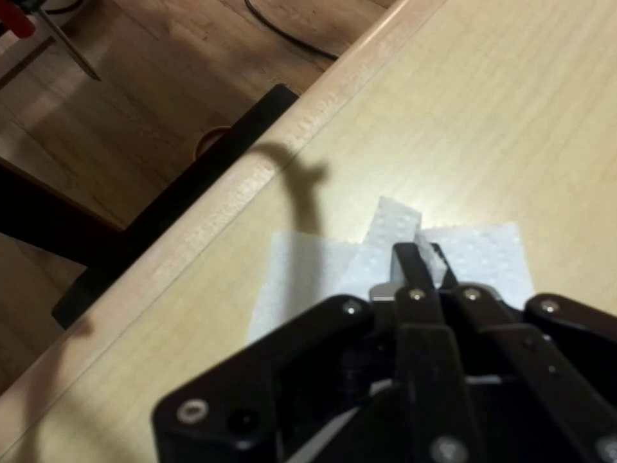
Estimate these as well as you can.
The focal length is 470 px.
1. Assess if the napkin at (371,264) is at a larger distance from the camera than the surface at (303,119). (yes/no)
No.
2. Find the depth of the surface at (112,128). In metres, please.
1.166
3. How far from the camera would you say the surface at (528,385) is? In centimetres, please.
8.4
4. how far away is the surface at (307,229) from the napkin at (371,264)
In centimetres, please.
3.5
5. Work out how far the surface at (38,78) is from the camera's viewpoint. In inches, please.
49.6
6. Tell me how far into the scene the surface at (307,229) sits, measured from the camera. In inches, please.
7.8
